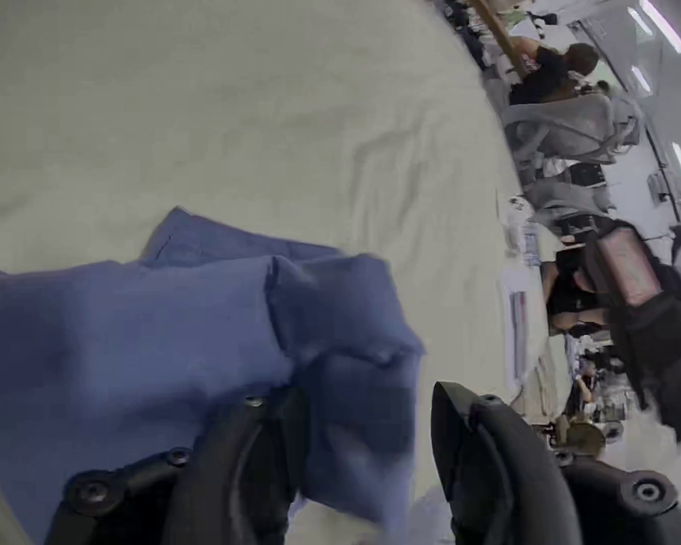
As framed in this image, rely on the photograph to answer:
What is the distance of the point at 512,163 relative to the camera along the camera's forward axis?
2.369 ft

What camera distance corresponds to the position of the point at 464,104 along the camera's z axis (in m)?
0.506

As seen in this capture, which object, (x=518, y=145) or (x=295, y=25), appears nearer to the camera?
(x=295, y=25)

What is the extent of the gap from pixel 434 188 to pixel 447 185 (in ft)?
0.129

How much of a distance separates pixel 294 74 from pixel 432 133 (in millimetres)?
226

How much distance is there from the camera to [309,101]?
21.5cm

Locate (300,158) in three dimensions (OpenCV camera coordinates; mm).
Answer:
(-31, -83, 200)

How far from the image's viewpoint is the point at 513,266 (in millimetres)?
500

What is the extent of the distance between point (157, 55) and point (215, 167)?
0.315ft

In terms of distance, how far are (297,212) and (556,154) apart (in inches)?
53.46

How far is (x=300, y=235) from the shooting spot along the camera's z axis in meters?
0.192

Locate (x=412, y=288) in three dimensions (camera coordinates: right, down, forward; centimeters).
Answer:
(6.7, 1.6, 26.4)

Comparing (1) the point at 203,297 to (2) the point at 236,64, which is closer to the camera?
(1) the point at 203,297

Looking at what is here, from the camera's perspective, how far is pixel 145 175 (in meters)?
0.128

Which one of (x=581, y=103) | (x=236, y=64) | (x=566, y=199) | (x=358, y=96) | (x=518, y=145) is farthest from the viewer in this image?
(x=566, y=199)

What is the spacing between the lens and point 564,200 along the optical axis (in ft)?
5.140

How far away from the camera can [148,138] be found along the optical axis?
0.425ft

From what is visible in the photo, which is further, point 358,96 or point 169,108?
point 358,96

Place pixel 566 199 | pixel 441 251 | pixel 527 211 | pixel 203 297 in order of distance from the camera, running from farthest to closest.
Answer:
pixel 566 199 > pixel 527 211 > pixel 441 251 > pixel 203 297

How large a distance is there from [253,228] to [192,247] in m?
0.041

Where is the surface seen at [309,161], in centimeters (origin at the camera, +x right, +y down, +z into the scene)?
(-2.5, -8.4, 20.6)

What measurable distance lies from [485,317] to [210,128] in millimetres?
386

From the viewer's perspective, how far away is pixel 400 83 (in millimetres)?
327
